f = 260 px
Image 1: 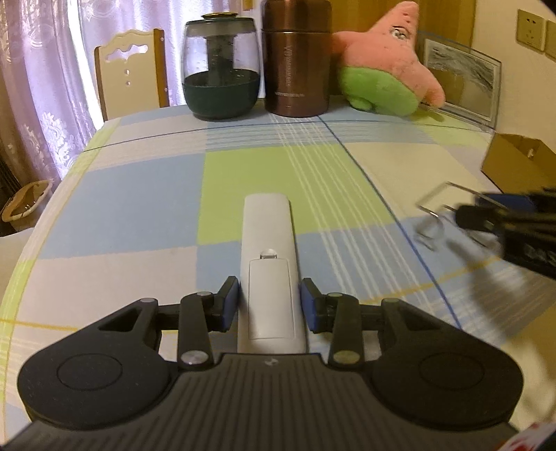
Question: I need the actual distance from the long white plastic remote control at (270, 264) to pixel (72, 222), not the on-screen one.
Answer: About 216 mm.

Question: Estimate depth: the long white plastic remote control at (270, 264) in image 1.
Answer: About 160 mm.

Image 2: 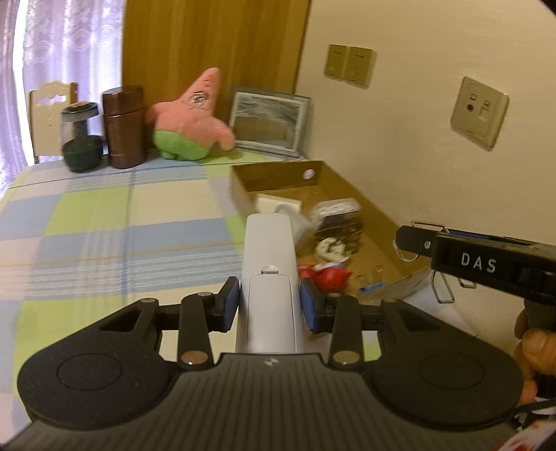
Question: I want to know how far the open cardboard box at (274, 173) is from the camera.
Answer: About 530 mm.

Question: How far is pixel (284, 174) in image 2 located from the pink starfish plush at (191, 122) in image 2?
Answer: About 249 mm.

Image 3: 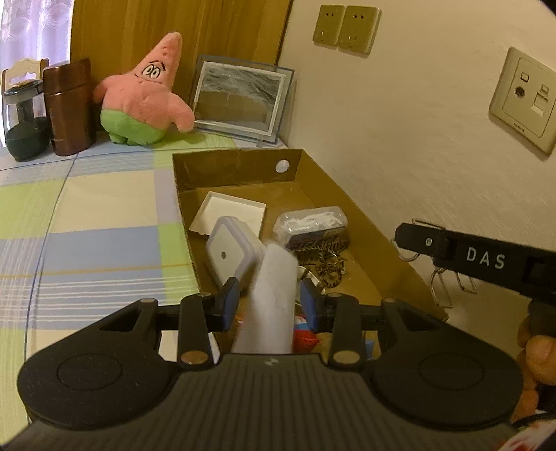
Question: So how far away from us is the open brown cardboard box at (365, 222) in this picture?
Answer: About 309 mm.

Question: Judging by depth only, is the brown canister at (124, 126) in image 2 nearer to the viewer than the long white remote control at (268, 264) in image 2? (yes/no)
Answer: No.

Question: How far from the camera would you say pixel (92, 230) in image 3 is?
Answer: About 285 mm.

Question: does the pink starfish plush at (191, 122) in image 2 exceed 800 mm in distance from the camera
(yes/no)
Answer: No.

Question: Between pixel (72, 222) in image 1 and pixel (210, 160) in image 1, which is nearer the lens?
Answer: Pixel (72, 222) in image 1.

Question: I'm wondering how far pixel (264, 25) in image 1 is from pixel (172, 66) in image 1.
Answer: About 939 mm.

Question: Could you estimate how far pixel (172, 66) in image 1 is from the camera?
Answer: About 1000 mm.

